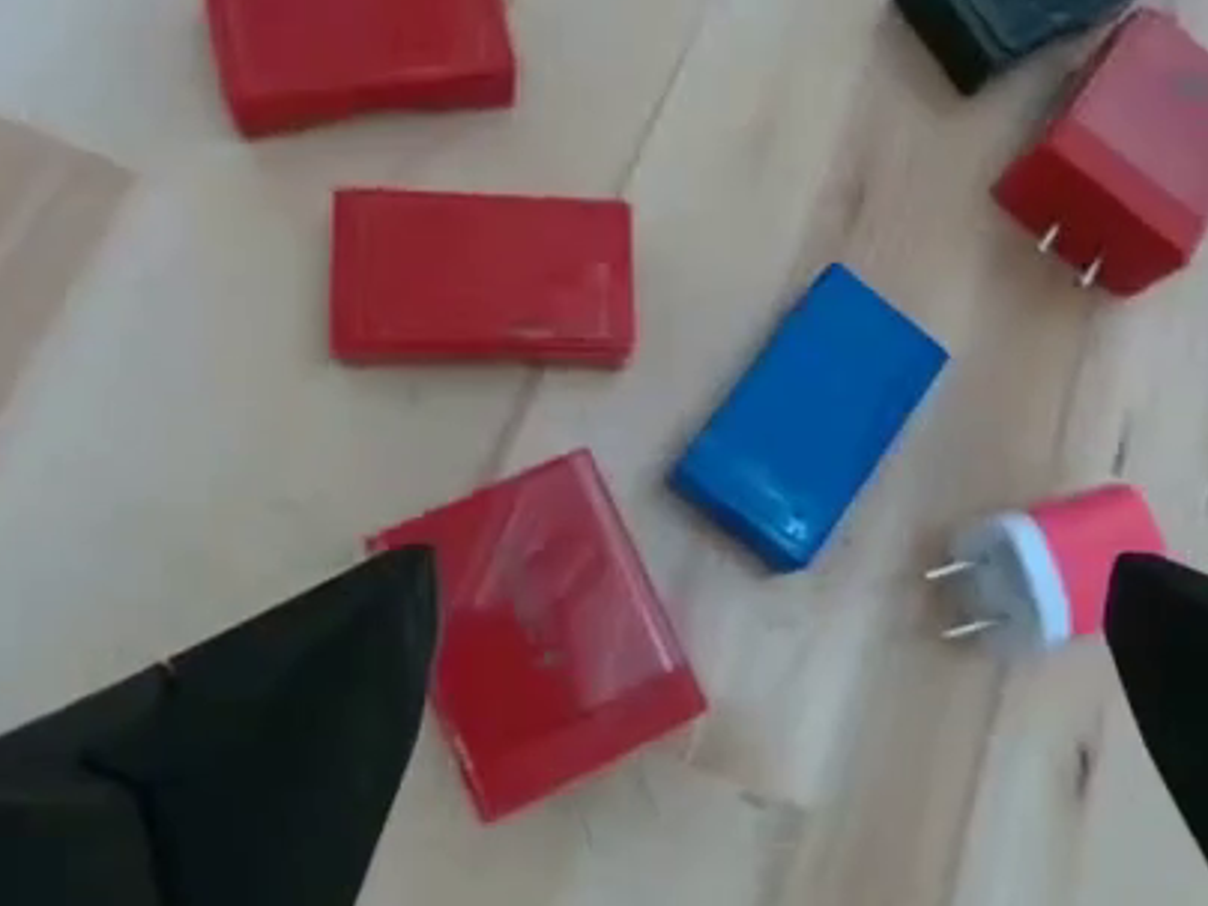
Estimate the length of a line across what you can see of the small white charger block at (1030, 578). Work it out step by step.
Actual span: about 4.4 cm
Opposite edges: (957, 602), (1160, 538)
Apparent span = sqrt((1160 - 957)^2 + (602 - 538)^2) = 213 px
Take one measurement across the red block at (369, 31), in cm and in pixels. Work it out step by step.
Actual span: about 6.1 cm
Opposite edges: (216, 51), (504, 15)
Apparent span = sqrt((504 - 216)^2 + (51 - 15)^2) = 290 px
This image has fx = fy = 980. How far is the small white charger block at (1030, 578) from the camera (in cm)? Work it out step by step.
Distance = focal length * actual span / apparent span = 980 * 4.4 / 213 = 20.2 cm
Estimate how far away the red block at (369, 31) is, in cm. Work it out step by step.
Distance = focal length * actual span / apparent span = 980 * 6.1 / 290 = 20.6 cm
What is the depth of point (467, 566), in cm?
17.8
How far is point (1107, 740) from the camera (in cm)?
22.3
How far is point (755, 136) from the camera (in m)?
0.243
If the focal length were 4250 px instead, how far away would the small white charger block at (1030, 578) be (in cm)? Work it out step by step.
Distance = focal length * actual span / apparent span = 4250 * 4.4 / 213 = 87.8 cm
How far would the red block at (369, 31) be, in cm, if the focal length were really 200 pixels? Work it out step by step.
Distance = focal length * actual span / apparent span = 200 * 6.1 / 290 = 4.2 cm
